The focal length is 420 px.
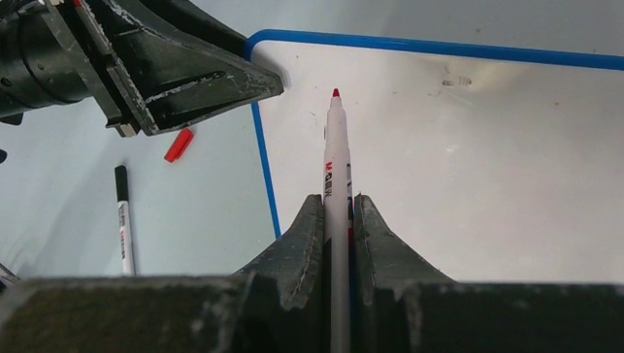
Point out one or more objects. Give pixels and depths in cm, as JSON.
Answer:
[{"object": "white marker", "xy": [336, 149], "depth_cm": 14.8}]

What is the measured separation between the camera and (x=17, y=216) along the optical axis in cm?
52.3

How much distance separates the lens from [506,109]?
22.0 cm

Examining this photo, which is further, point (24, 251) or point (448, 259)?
point (24, 251)

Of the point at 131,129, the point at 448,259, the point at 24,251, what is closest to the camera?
the point at 131,129

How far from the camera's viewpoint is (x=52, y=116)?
1.786 feet

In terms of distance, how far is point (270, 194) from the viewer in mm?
328

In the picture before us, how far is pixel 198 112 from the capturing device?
0.260 metres

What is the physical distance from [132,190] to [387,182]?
1.040ft

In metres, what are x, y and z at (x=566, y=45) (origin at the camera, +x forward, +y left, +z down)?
(0.357, -0.232, -0.120)

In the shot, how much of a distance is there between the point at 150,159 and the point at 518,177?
38.6 centimetres

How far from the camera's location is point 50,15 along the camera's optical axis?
8.58 inches

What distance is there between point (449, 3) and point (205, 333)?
44.2 cm

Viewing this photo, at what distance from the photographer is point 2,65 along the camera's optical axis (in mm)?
246

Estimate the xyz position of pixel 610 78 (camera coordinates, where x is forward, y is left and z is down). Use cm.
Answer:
(18.9, -14.5, -4.8)

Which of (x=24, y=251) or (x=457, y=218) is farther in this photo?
(x=24, y=251)

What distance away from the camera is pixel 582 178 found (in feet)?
0.745

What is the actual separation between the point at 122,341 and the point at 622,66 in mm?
231
